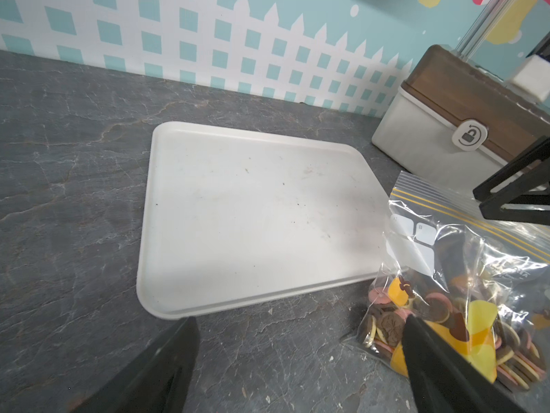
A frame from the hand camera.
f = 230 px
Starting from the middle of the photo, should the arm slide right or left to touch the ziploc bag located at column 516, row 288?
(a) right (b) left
a

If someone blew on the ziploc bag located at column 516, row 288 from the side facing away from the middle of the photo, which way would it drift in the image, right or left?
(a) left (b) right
a

